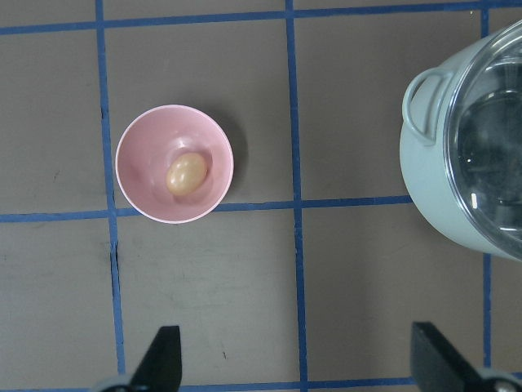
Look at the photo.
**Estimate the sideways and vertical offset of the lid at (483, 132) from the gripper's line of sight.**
Slide 24.1 centimetres to the right and 10.2 centimetres up.

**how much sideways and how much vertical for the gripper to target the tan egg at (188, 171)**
10.5 centimetres to the left and 5.7 centimetres up, roughly.

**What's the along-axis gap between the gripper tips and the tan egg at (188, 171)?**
I'd say 30.8 centimetres.

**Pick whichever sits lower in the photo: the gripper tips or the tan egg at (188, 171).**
The gripper tips are lower in the photo.

